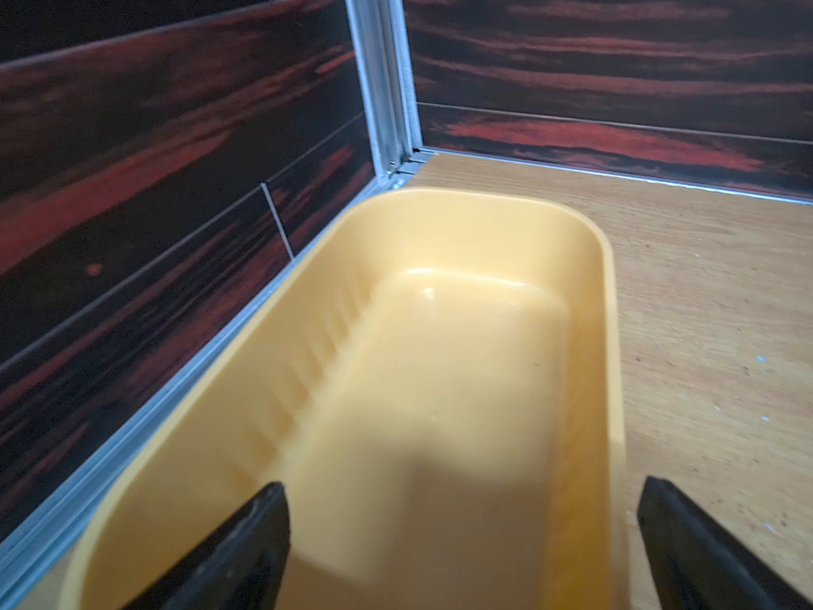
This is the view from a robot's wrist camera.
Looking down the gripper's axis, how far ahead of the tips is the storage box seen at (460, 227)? 7.3 inches
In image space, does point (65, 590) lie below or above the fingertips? below
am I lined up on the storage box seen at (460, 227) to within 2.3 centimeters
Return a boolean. true
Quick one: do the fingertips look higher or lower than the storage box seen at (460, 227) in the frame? lower
